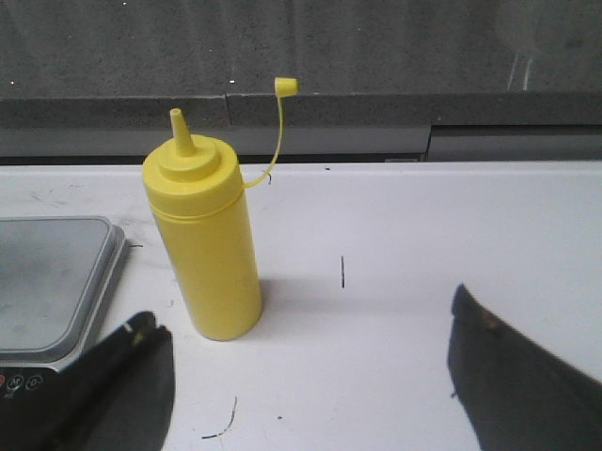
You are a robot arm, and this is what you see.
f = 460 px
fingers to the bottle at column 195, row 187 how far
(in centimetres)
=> roughly 18.1 centimetres
